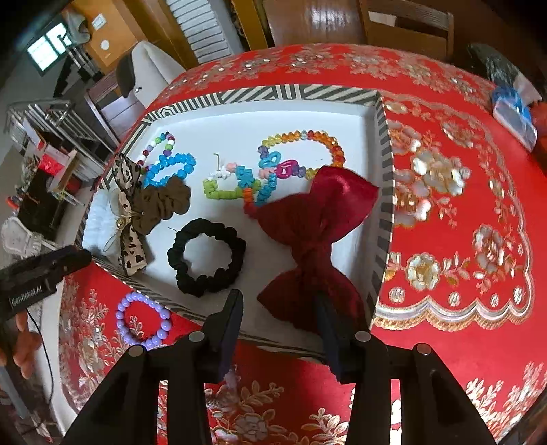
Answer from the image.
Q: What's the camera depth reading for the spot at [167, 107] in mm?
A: 230 mm
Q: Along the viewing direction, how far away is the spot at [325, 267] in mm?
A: 122 mm
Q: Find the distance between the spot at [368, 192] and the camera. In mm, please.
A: 119 mm
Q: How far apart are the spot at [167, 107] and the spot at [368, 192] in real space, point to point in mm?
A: 293 mm
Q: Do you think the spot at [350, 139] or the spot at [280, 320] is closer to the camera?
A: the spot at [280, 320]
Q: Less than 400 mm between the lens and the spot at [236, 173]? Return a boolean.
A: true
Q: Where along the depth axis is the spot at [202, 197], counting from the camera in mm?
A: 188 mm
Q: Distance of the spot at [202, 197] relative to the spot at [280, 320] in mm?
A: 131 mm
